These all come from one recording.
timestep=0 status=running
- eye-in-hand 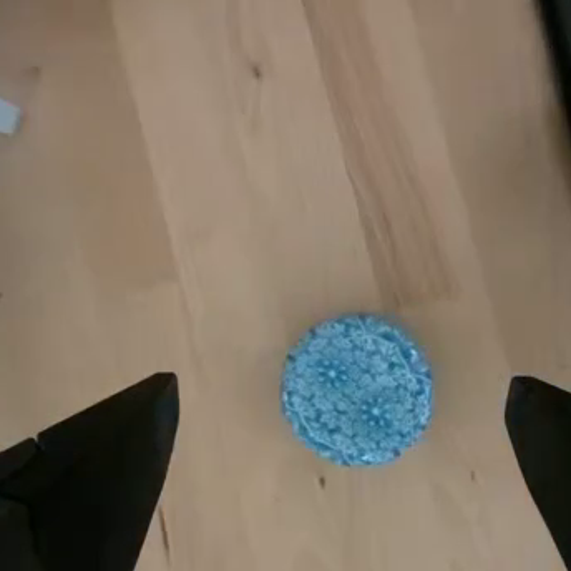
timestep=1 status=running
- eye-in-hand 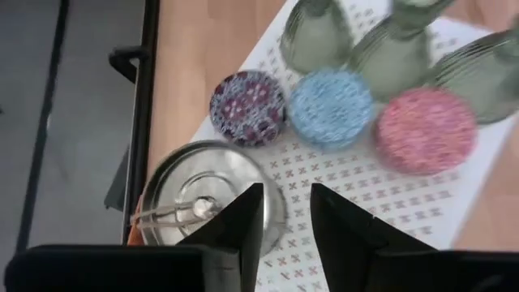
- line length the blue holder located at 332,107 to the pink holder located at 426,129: 0.066 meters
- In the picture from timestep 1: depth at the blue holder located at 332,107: 0.197 meters
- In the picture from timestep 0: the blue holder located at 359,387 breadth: 0.061 meters
